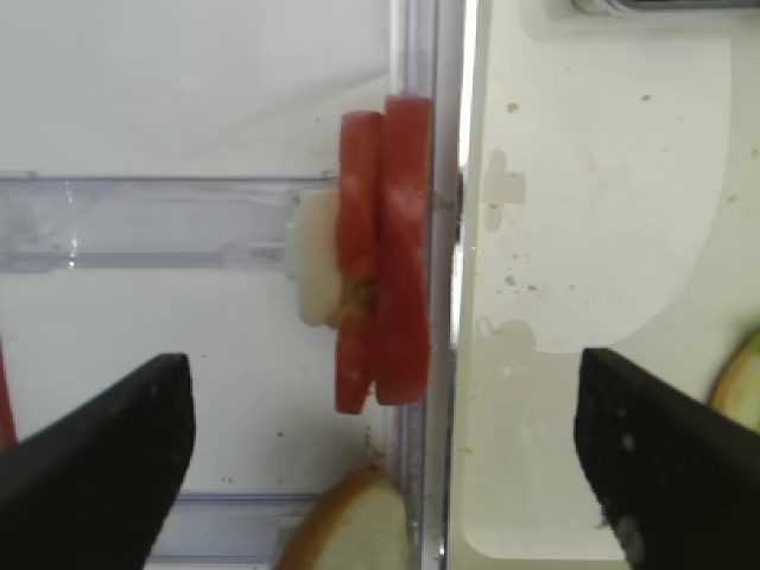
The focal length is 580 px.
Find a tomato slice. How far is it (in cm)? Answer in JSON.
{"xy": [401, 329], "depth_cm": 15.8}
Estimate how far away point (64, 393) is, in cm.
24.1
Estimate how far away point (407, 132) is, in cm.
15.3
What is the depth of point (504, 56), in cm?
19.9
